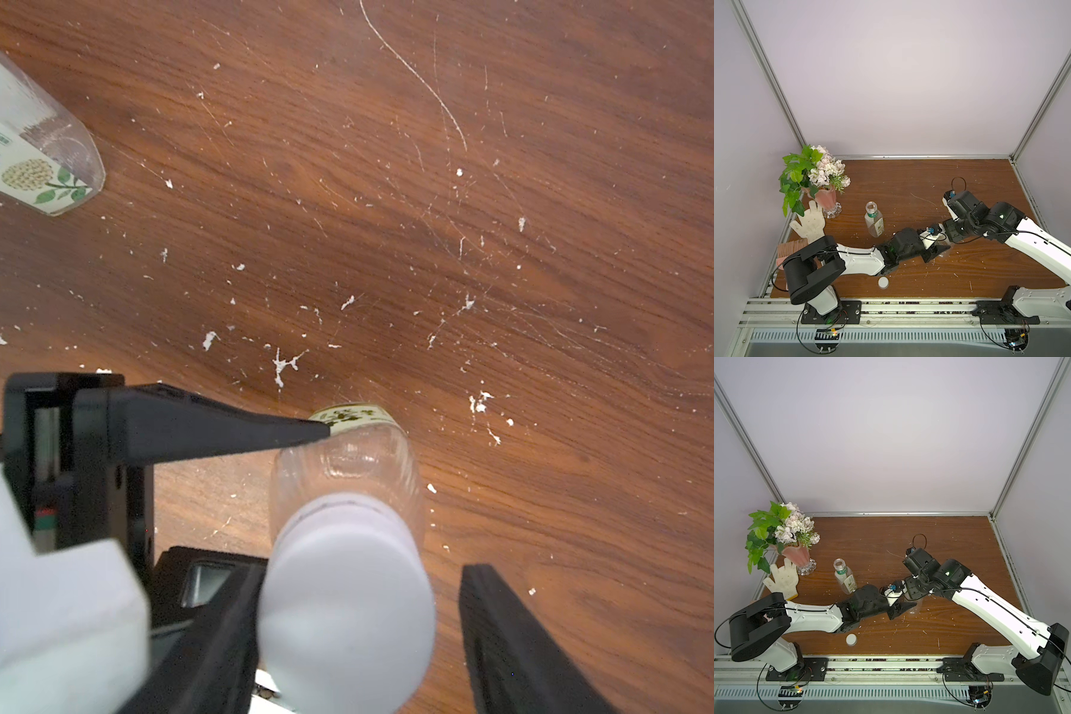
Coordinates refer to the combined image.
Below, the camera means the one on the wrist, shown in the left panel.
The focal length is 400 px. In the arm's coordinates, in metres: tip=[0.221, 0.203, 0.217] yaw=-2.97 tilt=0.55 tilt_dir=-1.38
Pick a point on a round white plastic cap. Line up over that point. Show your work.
Round white plastic cap: at (346, 618)
Going straight down, the gripper lands at: (348, 587)
Error right in the picture ~ 0.000 m
Error up in the picture ~ -0.002 m
Picture right, in the arm's axes = (cos(yaw), sin(yaw)) = (cos(-2.97), sin(-2.97)) = (-0.985, -0.171)
Picture up, in the arm's axes = (-sin(yaw), cos(yaw)) = (0.171, -0.985)
Move = error right * picture right + error up * picture up = 0.000 * (-0.985, -0.171) + (-0.002) * (0.171, -0.985) = (0.000, 0.002) m
Goal = tip + move = (0.221, 0.203) + (0.000, 0.002) = (0.221, 0.205) m
Distance to move = sqrt(0.000**2 + 0.002**2) = 0.002 m
Lined up before the move (within 0.02 m)? 0.002 < 0.02, so yes
